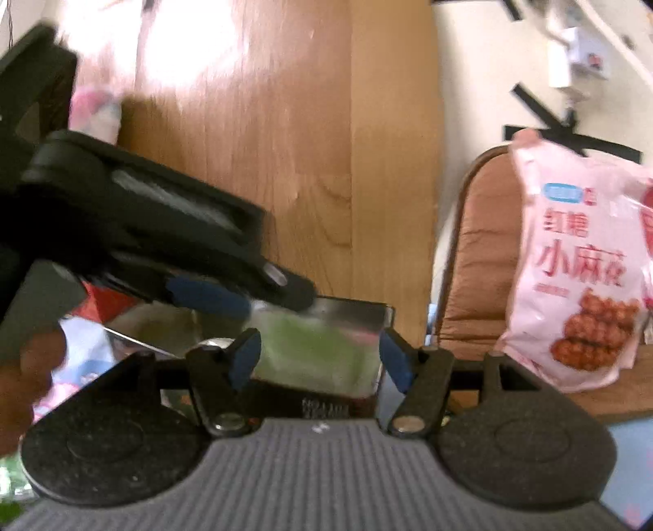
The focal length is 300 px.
Operator: Could you estimate how far pixel [383, 229] is from the camera? A rough figure will do.
Robot: 32 cm
Operator: what is distance of pixel [400, 61] to the camera
A rough figure will do.
Robot: 24 cm
Operator: camera to pixel [531, 457] distance pls
A rough figure will do.
Robot: 4 cm
